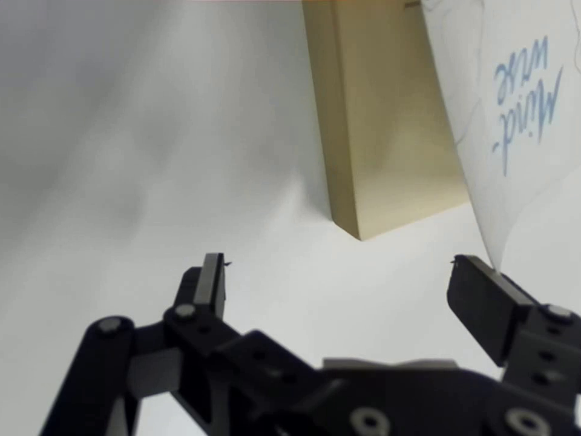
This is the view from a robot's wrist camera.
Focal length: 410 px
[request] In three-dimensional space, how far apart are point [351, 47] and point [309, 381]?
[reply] Roughly 13 cm.
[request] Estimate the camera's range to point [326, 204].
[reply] Around 21 cm.
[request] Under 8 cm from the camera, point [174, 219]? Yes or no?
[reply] No
